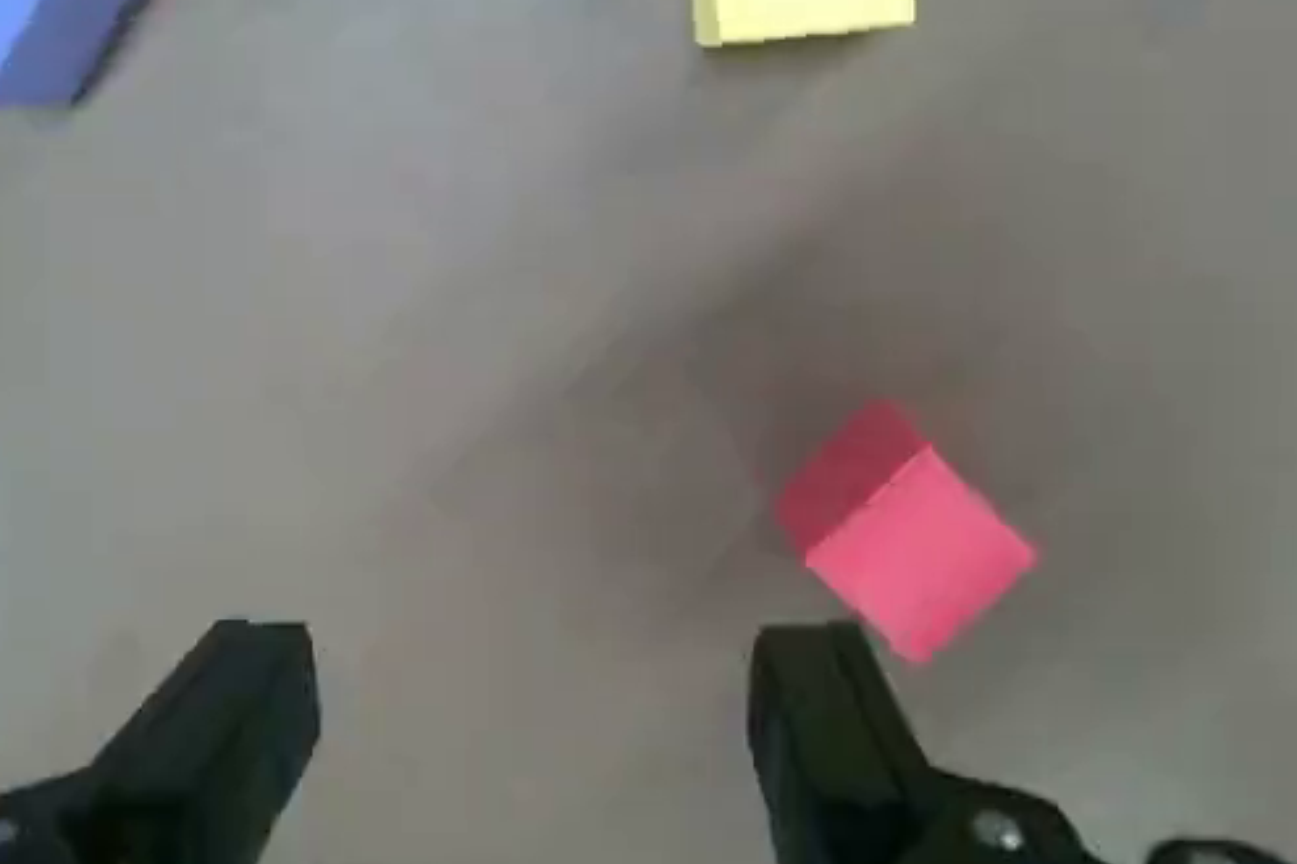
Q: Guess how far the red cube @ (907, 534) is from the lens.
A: 35.0 centimeters
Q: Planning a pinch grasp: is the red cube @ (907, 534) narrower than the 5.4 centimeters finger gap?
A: No
